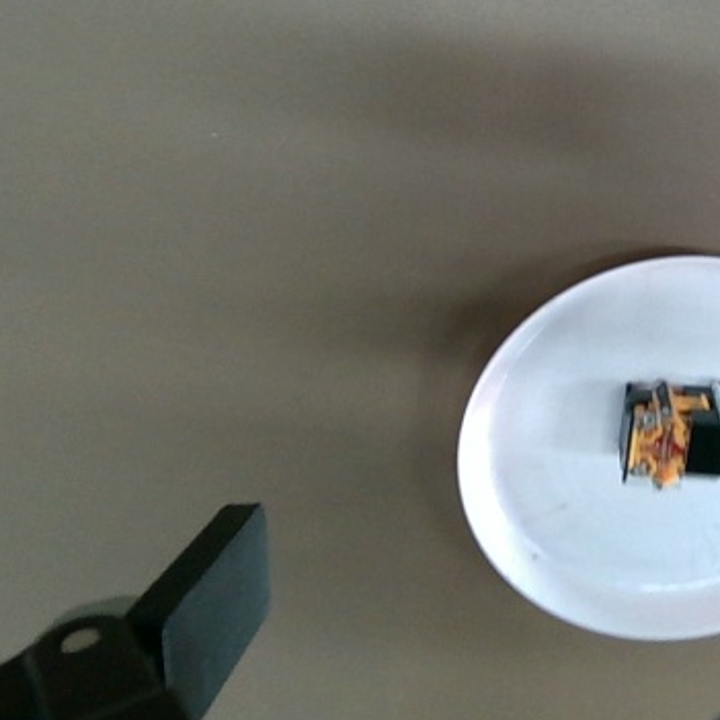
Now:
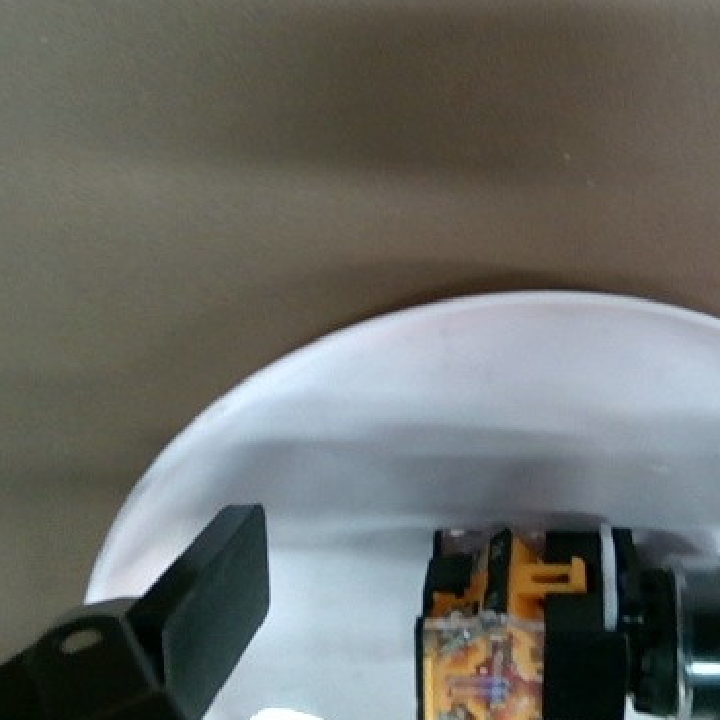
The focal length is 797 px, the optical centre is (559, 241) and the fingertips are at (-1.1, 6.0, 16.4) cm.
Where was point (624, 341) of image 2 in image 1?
out of view
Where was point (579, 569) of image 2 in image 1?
[704, 399]
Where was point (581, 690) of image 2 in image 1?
[705, 457]
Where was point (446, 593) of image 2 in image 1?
[639, 405]
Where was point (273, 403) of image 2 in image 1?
[560, 310]
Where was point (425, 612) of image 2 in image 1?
[631, 412]
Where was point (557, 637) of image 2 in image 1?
[696, 426]
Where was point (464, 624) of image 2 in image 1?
[653, 416]
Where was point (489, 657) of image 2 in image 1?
[662, 434]
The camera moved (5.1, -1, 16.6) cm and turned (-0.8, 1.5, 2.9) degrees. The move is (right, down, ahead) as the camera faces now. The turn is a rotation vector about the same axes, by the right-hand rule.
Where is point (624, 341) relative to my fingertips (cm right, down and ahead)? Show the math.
Same point in image 1: out of view, so can't triangulate
Depth by eye ≈ 15.8 cm
Right of the camera = (x - centre x) * depth / focal length = (624 - 559) * 15.8 / 797 = 1.3 cm
Down from the camera = (y - centre y) * depth / focal length = (341 - 241) * 15.8 / 797 = 2.0 cm
Offset = (right, down, depth) - fingertips = (1.3, 2.0, 15.8) - (-1.1, 6.0, 16.4) = (2.4, -4.0, -0.6) cm
Between the fingers? no
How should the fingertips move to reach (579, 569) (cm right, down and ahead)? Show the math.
Same point in image 1: (704, 399)
Lens distortion: small
Without the rotation = (704, 399) rotated by (0.8, -1.5, -2.9) degrees = (690, 380)
Shift in y = 380 - 569 = -189 px
Pixels from centre = 380 - 241 = 139 px
Depth = (focal length * move down - pixels from centre * move ahead) / shift = (797 * (-1) - 139 * 16.6) / (-189) = (-797 - 2307.4) / (-189) = -3104.4 / (-189) = 16.4 cm
Right of the camera = (x - centre x) * depth / focal length = (579 - 559) * 16.4 / 797 = 0.4 cm
Down from the camera = (y - centre y) * depth / focal length = (569 - 241) * 16.4 / 797 = 6.7 cm
Offset = (right, down, depth) - fingertips = (0.4, 6.7, 16.4) - (-1.1, 6.0, 16.4) = (1.5, 0.7, 0.0) cm
Between the fingers? yes
